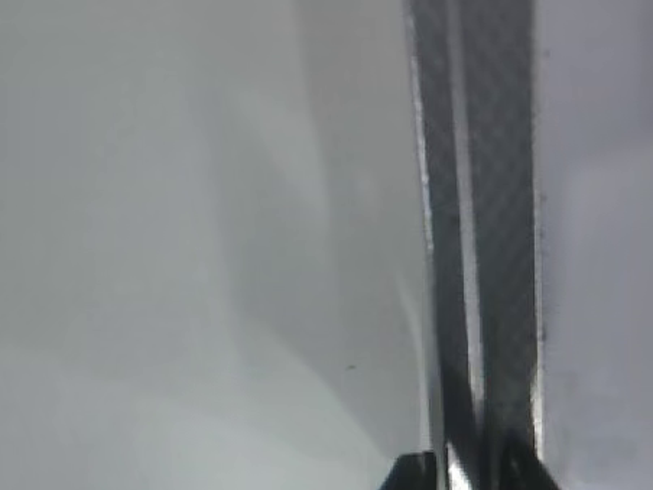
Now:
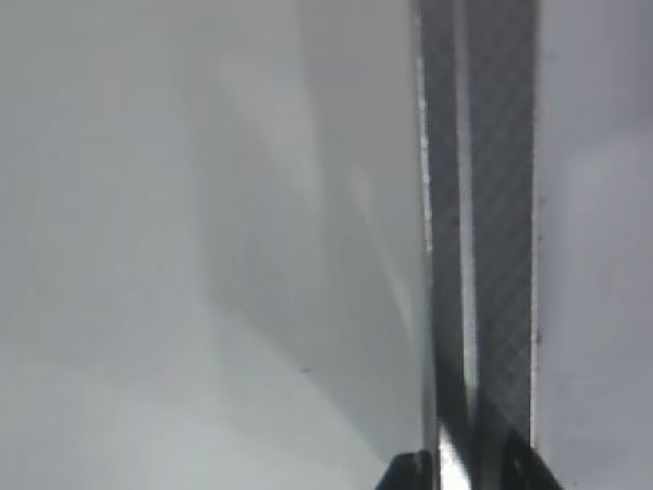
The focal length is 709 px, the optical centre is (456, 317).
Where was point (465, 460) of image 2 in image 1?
[474, 457]
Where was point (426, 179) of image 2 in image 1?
[425, 179]
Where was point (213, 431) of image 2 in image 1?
[229, 431]
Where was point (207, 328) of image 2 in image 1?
[221, 333]
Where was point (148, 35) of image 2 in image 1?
[155, 53]
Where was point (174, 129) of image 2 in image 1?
[182, 142]
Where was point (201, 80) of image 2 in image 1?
[207, 94]
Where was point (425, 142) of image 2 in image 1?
[422, 142]
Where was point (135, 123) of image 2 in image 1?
[146, 138]
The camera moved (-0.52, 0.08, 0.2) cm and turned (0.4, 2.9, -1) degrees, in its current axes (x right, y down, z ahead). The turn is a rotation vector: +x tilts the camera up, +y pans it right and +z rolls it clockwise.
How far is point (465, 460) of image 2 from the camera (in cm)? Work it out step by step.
Same point in image 1: (474, 457)
Lens distortion: small
Without the rotation = (474, 457) rotated by (-0.4, -2.9, 1) degrees = (436, 462)
Shift in x = 436 - 465 = -29 px
Pixels from centre = 436 - 456 = -20 px
Depth = (focal length × move right - pixels from centre × move ahead) / shift = (709 × (-0.52) - (-20) × 0.2) / (-29) = (-368.68 - (-4)) / (-29) = -364.68 / (-29) = 12.6 cm
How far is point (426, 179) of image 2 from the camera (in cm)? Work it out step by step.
Same point in image 1: (425, 179)
Lens distortion: small
Without the rotation = (425, 179) rotated by (-0.4, -2.9, 1) degrees = (391, 183)
Shift in x = 391 - 426 = -35 px
Pixels from centre = 391 - 456 = -65 px
Depth = (focal length × move right - pixels from centre × move ahead) / shift = (709 × (-0.52) - (-65) × 0.2) / (-35) = (-368.68 - (-13)) / (-35) = -355.68 / (-35) = 10.2 cm
